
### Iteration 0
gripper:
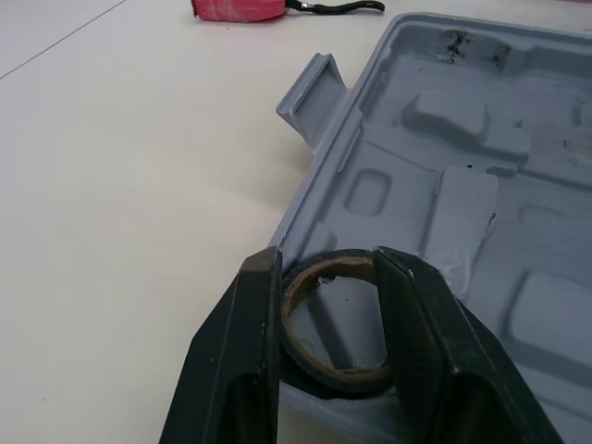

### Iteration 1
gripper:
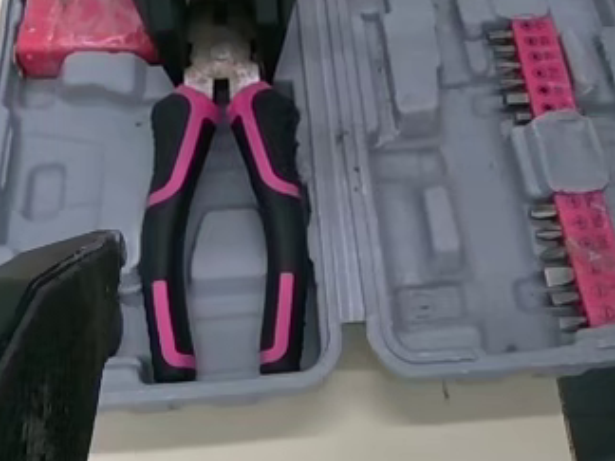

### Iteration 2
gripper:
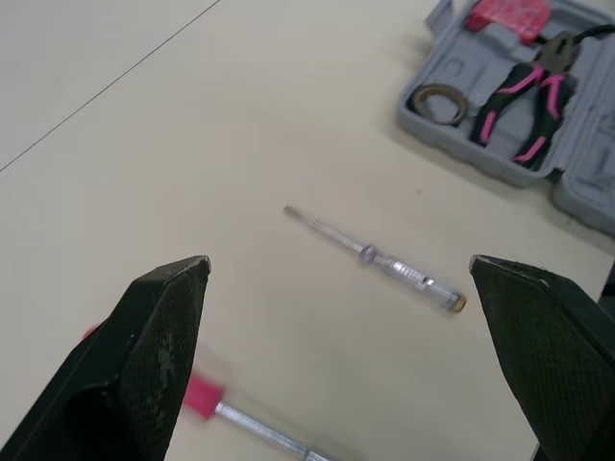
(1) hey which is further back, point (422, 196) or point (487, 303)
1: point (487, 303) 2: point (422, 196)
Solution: 2
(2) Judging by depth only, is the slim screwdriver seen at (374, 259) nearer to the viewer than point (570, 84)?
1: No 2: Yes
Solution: 2
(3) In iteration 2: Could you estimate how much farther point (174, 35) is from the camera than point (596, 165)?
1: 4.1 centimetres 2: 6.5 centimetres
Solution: 2
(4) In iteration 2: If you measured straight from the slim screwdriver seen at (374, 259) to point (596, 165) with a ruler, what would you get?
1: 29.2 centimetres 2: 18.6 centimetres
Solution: 2
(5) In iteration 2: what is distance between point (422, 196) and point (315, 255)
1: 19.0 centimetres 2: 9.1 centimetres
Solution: 2
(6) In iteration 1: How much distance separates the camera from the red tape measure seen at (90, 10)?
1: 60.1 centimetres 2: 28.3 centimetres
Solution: 2
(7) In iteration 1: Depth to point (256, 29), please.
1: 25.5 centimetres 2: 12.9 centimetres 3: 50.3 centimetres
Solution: 1
